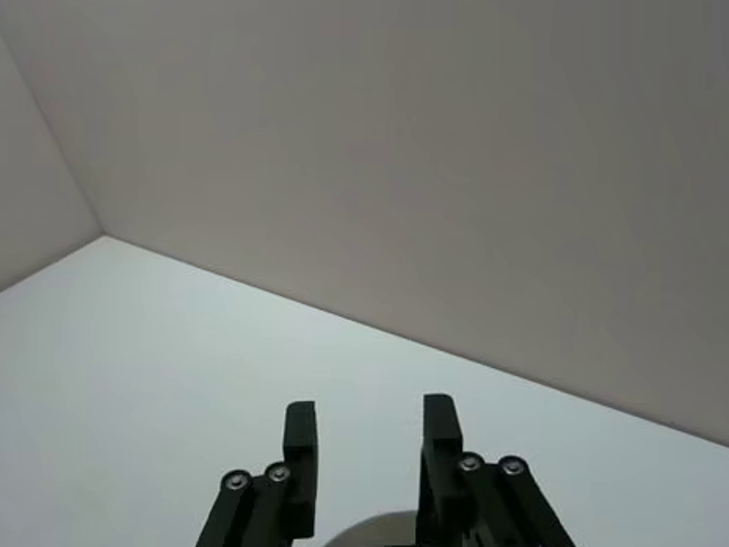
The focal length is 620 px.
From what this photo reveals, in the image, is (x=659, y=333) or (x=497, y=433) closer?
(x=659, y=333)

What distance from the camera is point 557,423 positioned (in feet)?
1.375

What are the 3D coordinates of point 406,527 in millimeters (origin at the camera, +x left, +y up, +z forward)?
(-17, -100, 249)

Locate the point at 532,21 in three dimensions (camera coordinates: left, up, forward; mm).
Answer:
(-83, 124, 297)

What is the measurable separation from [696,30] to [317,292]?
414 mm

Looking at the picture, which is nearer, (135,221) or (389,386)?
(389,386)

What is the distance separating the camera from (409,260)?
47.8 centimetres

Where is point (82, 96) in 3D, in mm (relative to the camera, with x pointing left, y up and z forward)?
(339, 213, 724)

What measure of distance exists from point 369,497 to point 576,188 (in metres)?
0.235

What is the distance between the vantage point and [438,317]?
492 millimetres

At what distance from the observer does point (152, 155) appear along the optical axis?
67.8 centimetres

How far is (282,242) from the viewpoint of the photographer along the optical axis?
23.27 inches

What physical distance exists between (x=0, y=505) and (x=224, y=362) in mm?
207

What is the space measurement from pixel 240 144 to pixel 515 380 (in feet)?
1.002

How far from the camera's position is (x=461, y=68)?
34.1 centimetres

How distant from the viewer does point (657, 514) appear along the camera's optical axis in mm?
349

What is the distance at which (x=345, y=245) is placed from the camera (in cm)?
52.4

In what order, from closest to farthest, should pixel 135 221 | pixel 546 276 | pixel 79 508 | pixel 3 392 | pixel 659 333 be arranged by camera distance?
pixel 659 333
pixel 546 276
pixel 79 508
pixel 3 392
pixel 135 221

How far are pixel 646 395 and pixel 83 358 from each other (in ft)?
1.728

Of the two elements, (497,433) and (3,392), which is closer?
(497,433)

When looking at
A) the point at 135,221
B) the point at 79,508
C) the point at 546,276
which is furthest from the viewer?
the point at 135,221

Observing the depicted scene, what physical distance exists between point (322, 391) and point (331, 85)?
24.2 centimetres

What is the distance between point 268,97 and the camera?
1.567ft
